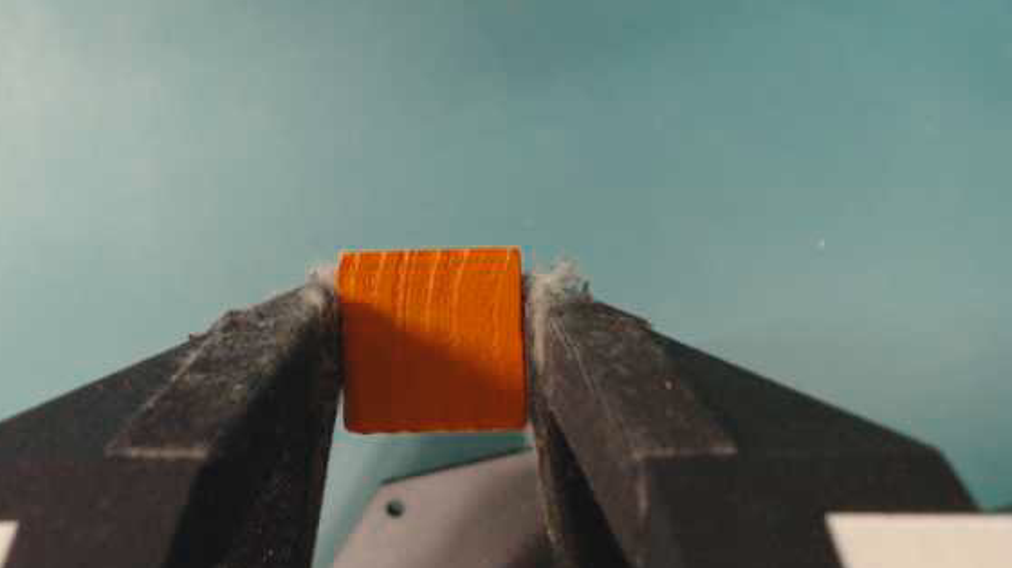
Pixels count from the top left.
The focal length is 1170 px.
Question: i wonder if the block at (432, 318) is wider than 56 mm
Reply YES or NO.
Answer: NO

Question: What distance separates the block at (432, 318) from the camera in mm? Digits only.
Answer: 154

